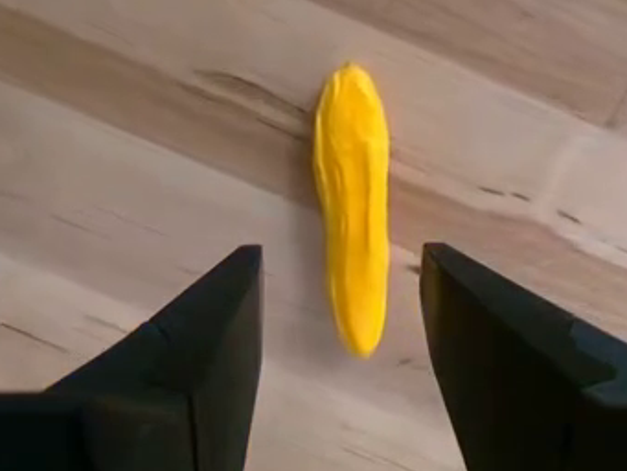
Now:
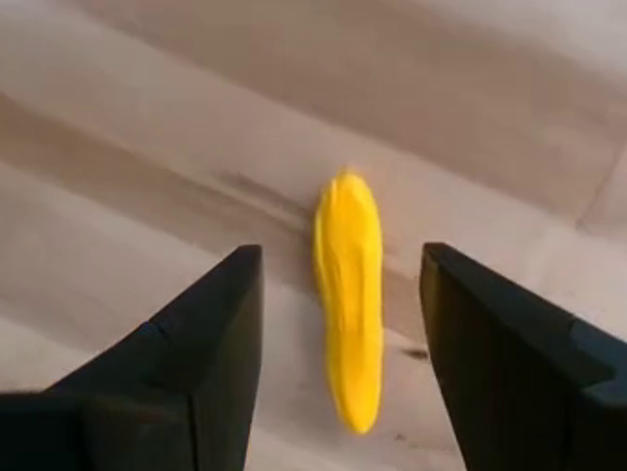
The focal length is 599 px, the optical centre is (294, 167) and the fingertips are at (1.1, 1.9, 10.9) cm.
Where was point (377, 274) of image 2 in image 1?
[383, 181]
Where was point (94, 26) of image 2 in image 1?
out of view
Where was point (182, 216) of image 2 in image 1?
[169, 122]
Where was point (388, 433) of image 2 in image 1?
[392, 357]
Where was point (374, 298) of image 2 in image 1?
[380, 207]
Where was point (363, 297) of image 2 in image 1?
[368, 204]
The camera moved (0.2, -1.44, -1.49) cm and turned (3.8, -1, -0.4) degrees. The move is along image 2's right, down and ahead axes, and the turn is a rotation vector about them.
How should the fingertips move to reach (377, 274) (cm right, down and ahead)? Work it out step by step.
Same point in image 1: (383, 181)
Lens distortion: small
With the camera's turn undone = (383, 181) rotated by (-3.8, 1, 0.4) degrees = (394, 222)
Shift in y = 222 − 274 = -52 px
Pixels from centre = 222 − 167 = 55 px
Depth = (focal length × move down − pixels from centre × move ahead) / shift = (599 × (-1.44) − 55 × (-1.49)) / (-52) = (-862.56 − (-81.95)) / (-52) = -780.61 / (-52) = 15.0 cm
Right of the camera = (x − centre x) × depth / focal length = (377 − 294) × 15.0 / 599 = 2.1 cm
Down from the camera = (y − centre y) × depth / focal length = (274 − 167) × 15.0 / 599 = 2.7 cm
Offset = (right, down, depth) − fingertips = (2.1, 2.7, 15.0) − (1.1, 1.9, 10.9) = (1.0, 0.8, 4.1) cm
Would the fingertips close on that exact spot? no
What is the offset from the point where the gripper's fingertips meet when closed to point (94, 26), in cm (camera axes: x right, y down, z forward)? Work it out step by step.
Same point in image 1: out of view, so can't triangulate
Depth ≈ 14.8 cm
Right of the camera = (x − centre x) × depth / focal length = (94 − 294) × 14.8 / 599 = -4.9 cm
Down from the camera = (y − centre y) × depth / focal length = (26 − 167) × 14.8 / 599 = -3.5 cm
Offset = (right, down, depth) − fingertips = (-4.9, -3.5, 14.8) − (1.1, 1.9, 10.9) = (-6.0, -5.4, 3.9) cm
Would the fingertips close on that exact spot? no
